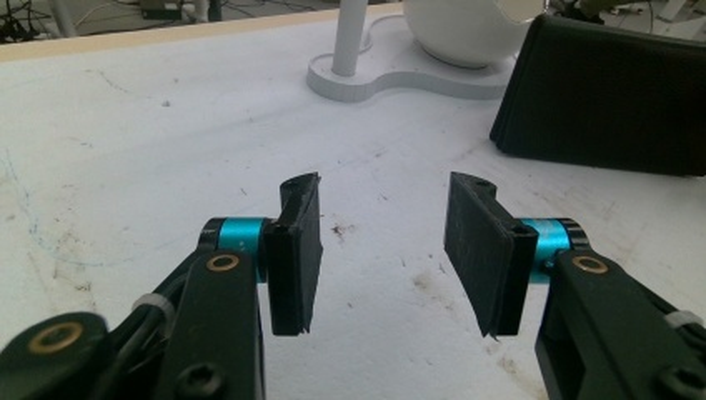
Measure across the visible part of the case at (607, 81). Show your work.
Real size ≈ 10.1 cm
Opposite edges: (595, 166), (615, 27)
Size in pixels = √((615 - 595)² + (166 - 27)²) = 140 px
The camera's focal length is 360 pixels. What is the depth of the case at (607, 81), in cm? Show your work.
Depth = focal length × real size / size in pixels = 360 × 10.1 / 140 = 26.0 cm
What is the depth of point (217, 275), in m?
0.065
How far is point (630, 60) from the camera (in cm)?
24.7
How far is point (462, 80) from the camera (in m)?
0.328
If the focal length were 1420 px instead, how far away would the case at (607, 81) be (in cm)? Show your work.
Depth = focal length × real size / size in pixels = 1420 × 10.1 / 140 = 102.4 cm
